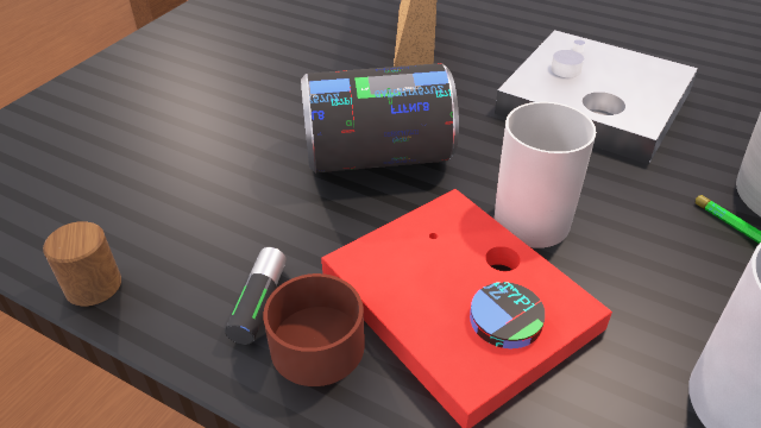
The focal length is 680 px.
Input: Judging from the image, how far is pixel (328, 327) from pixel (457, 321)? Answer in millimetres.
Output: 77
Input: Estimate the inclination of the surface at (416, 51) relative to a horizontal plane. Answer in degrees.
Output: 90
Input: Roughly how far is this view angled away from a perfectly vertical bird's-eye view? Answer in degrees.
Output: 47
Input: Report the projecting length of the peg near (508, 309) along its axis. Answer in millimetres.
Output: 8
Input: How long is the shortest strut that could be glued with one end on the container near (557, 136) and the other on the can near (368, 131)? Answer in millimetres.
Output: 43
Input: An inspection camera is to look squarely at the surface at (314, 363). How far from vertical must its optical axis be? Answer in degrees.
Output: 90
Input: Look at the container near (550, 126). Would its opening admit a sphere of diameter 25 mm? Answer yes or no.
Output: yes
